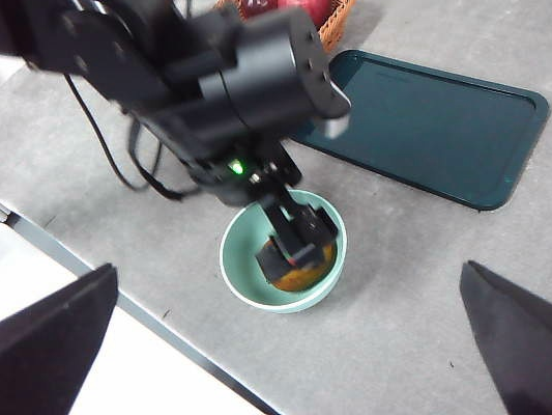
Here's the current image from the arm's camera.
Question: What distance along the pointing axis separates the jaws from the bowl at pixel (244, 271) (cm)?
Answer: 27.9

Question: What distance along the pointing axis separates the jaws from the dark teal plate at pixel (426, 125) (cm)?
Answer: 41.1

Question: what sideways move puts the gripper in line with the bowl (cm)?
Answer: left 4.3

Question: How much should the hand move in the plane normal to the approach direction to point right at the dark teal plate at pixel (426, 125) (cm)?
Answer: right 15.7, down 7.9

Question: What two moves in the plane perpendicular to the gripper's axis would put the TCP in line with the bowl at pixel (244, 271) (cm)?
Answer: left 4.3, down 18.7

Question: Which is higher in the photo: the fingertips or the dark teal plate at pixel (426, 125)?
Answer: the dark teal plate at pixel (426, 125)

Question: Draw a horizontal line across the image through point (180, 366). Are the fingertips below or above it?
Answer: above

